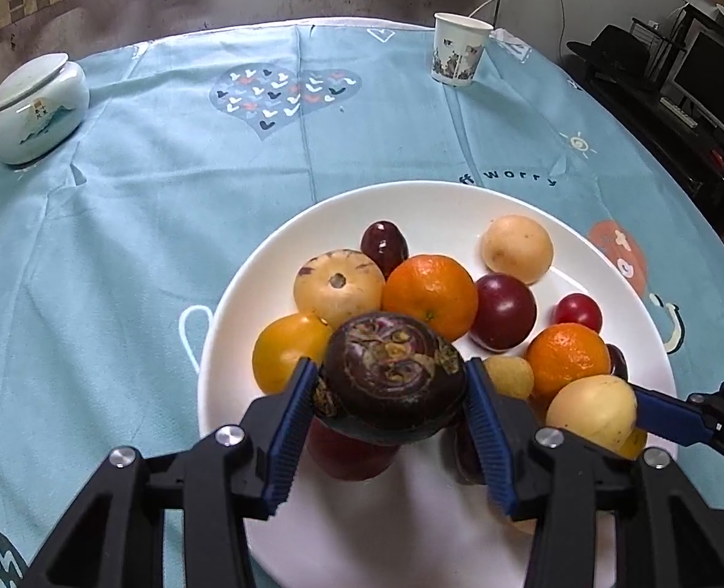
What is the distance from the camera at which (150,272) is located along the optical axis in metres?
0.212

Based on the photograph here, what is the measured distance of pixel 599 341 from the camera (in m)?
0.159

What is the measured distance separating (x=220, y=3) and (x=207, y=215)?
0.882 meters

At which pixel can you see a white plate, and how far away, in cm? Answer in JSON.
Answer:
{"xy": [242, 309], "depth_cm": 17.4}

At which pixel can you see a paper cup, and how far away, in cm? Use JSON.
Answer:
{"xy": [459, 49], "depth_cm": 35.5}

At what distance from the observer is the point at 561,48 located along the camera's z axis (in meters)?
0.965

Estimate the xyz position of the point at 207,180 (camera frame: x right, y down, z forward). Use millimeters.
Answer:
(-120, -85, 262)

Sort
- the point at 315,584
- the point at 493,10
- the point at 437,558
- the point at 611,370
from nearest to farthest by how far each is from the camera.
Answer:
the point at 315,584
the point at 437,558
the point at 611,370
the point at 493,10

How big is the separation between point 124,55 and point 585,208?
634mm

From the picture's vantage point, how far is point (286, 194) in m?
0.259

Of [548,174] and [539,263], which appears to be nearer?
[539,263]

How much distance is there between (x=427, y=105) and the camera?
352 mm

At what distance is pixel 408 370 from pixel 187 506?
7.1 centimetres

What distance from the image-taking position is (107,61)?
1.259ft

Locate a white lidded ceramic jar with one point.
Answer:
(35, 109)

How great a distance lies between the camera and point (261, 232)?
238 millimetres

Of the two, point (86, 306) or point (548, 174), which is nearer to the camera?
point (86, 306)

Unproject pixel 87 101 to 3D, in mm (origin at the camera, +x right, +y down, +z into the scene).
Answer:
(-318, -209, 298)

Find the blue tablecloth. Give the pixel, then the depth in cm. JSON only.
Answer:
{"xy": [143, 248], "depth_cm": 22.1}

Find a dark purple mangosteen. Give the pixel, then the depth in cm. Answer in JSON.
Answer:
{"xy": [394, 375], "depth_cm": 10.6}

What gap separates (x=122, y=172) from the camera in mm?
261

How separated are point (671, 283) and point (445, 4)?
3.337ft
